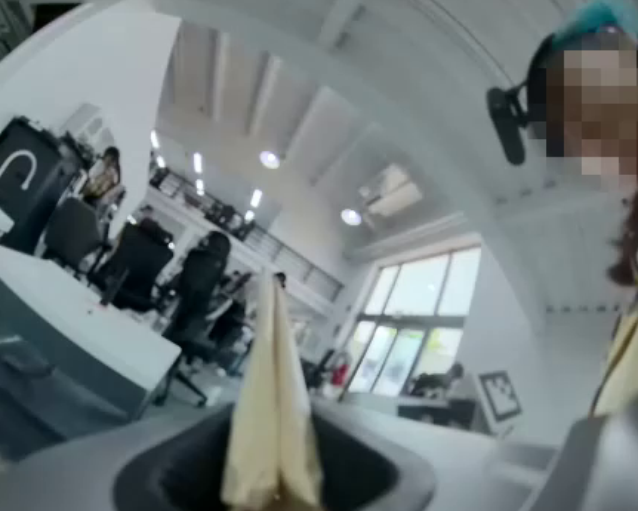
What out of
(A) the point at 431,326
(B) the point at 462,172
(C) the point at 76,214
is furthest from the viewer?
(A) the point at 431,326

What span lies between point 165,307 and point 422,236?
5.450 meters

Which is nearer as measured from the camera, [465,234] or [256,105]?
[465,234]

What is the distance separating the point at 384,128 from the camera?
4.997 ft

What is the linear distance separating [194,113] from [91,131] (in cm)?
509.1

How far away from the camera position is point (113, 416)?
27.8 centimetres

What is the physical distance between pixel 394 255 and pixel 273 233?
11.353ft

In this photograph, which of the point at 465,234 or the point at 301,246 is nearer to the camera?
the point at 465,234

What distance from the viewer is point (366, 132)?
506.4 cm

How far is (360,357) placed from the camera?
504.4 cm

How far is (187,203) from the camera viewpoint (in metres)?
5.709

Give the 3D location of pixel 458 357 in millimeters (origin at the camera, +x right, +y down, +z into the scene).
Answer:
(2179, 1448, 3014)

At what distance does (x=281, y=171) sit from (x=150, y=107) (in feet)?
14.530

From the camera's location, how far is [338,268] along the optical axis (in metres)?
7.196

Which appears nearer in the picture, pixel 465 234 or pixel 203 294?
pixel 203 294

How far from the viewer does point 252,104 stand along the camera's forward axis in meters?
5.515

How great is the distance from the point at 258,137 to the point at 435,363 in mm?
7393

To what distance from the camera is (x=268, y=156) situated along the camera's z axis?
5.651 m

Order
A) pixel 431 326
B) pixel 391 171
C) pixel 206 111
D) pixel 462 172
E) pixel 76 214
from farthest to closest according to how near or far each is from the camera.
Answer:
1. pixel 206 111
2. pixel 391 171
3. pixel 431 326
4. pixel 462 172
5. pixel 76 214

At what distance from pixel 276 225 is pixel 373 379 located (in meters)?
4.867

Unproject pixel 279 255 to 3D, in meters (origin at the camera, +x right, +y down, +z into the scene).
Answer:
(-1.163, -0.013, 6.501)

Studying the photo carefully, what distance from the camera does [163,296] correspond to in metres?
1.389

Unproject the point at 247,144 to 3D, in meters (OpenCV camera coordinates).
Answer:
(-2.039, -3.482, 6.404)
